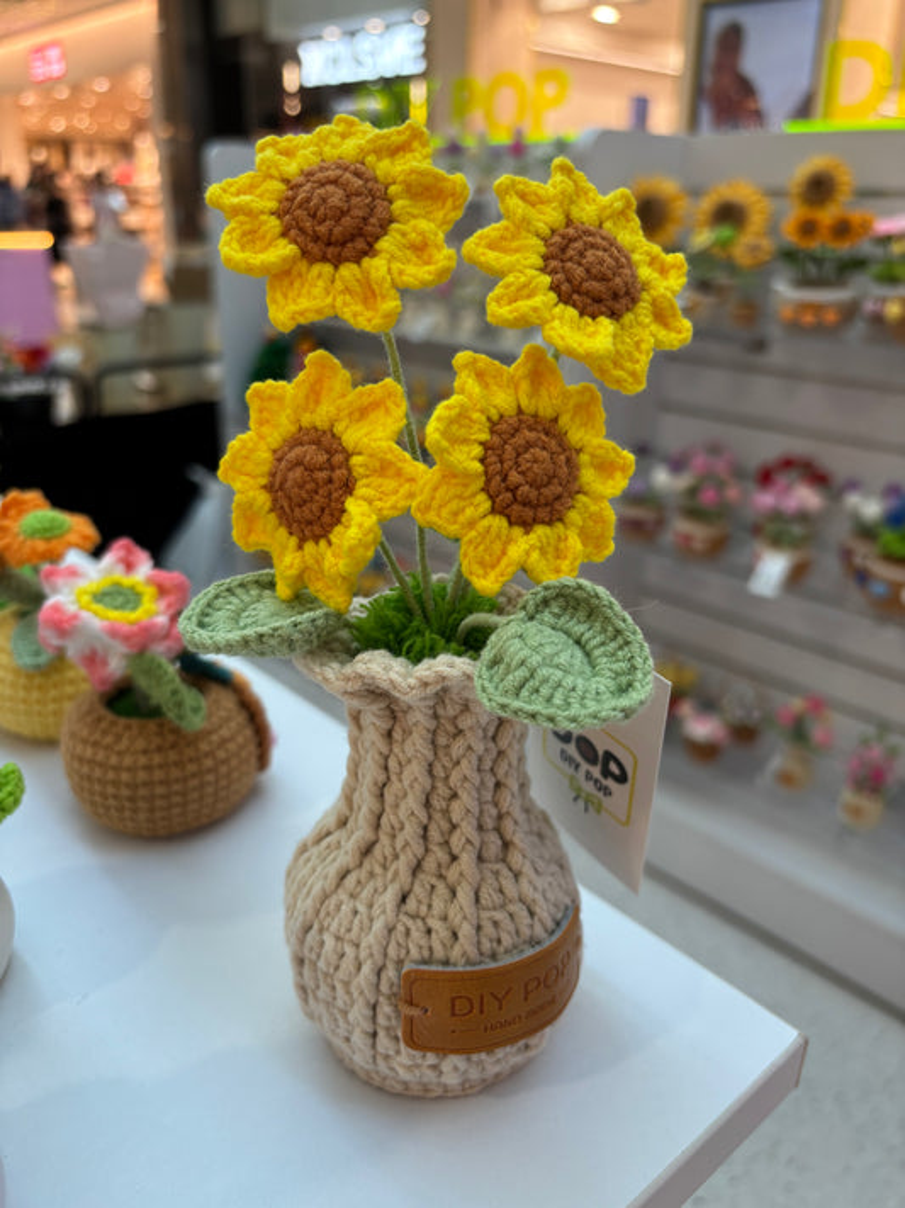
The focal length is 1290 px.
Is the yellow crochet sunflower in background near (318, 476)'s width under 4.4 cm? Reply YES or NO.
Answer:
NO
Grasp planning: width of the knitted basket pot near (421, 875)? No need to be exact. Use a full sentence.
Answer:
The breadth of the knitted basket pot near (421, 875) is about 8 cm.
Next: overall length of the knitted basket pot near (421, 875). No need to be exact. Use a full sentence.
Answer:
In real life, the knitted basket pot near (421, 875) is about 12 cm long.
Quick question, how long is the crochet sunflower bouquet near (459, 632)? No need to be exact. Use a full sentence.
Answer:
Lengthwise, the crochet sunflower bouquet near (459, 632) comes in at around 24 cm.
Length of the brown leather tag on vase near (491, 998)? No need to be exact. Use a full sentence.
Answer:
At full length, the brown leather tag on vase near (491, 998) measures close to 5 cm.
